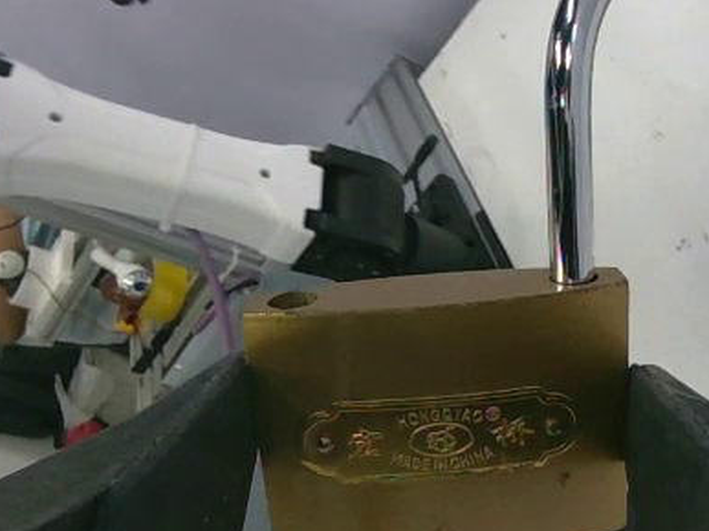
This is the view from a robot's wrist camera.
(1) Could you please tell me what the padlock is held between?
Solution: Two dark gripper fingers
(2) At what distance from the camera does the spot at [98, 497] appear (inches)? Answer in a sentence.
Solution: Measured from the camera, the spot at [98, 497] is 3.3 in away.
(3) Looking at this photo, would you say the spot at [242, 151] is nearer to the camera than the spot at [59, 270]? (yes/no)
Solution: Yes.
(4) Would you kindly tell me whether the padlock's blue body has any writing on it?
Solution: The padlock's body is actually brass-coloured rather than blue, and it does have writing on it.
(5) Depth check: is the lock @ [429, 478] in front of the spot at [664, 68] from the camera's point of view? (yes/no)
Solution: Yes.
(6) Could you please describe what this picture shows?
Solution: A brass-coloured padlock with an open silver shackle is held between dark gripper fingers, with a white and black robot arm and a cluttered area behind it.
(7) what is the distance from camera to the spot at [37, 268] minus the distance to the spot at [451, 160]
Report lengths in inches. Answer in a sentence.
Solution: In this image, the spot at [37, 268] is behind the spot at [451, 160] by roughly 31.0 in.
